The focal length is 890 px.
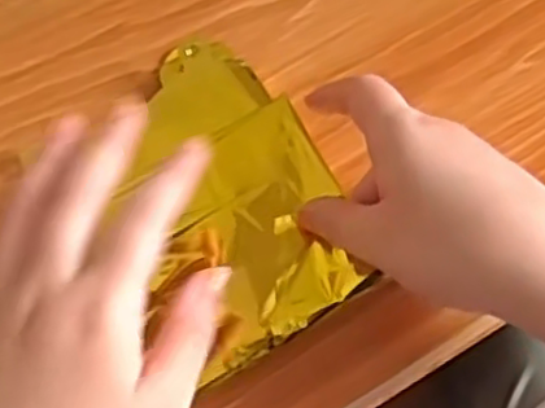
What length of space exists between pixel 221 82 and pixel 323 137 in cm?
6.1

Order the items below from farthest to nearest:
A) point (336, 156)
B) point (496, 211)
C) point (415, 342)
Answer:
point (336, 156)
point (415, 342)
point (496, 211)

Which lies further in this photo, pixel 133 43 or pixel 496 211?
pixel 133 43

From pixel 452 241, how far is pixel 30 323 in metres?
0.153

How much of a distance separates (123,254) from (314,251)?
97mm

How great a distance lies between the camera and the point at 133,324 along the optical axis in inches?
12.94

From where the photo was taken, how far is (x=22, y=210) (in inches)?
13.55

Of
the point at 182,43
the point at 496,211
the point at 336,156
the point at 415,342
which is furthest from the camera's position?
the point at 182,43

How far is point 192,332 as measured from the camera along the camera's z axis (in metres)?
0.343

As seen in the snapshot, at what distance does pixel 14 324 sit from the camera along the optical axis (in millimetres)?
325

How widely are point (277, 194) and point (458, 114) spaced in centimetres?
10.4

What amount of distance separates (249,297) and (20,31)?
0.653ft

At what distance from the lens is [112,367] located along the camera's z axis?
0.319 meters

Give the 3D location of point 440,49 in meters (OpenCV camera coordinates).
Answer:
(0.087, -0.080, 0.455)

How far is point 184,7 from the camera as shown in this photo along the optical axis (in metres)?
0.482

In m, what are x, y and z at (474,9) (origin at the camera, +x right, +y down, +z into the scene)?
(0.107, -0.104, 0.466)

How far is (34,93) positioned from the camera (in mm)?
468

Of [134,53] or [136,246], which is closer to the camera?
[136,246]

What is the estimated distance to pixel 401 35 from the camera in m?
0.462

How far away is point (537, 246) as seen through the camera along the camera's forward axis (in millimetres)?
315

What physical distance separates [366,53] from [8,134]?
0.598 feet

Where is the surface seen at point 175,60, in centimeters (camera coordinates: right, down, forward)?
(-4.8, -7.2, 45.6)

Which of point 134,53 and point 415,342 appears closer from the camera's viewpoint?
point 415,342
